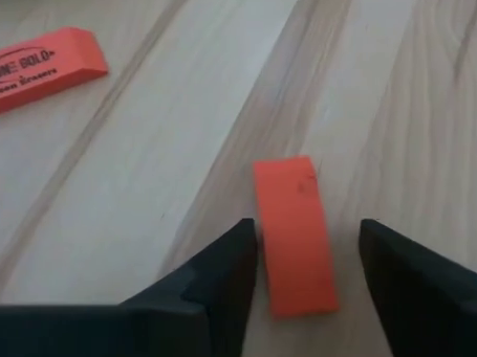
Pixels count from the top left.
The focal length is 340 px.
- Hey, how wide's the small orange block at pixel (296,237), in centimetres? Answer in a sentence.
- Edge to edge, the small orange block at pixel (296,237) spans 1.8 centimetres.
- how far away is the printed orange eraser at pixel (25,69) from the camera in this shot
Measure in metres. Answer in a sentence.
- Looking through the camera, the printed orange eraser at pixel (25,69) is about 0.109 metres away.
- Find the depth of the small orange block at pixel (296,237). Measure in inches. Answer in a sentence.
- Relative to the camera, the small orange block at pixel (296,237) sits at a depth of 3.8 inches.
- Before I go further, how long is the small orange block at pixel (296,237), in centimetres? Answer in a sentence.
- Lengthwise, the small orange block at pixel (296,237) comes in at around 4.5 centimetres.
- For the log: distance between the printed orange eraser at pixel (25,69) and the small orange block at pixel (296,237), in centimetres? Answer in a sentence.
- A straight line from the printed orange eraser at pixel (25,69) to the small orange block at pixel (296,237) would be 10.3 centimetres long.
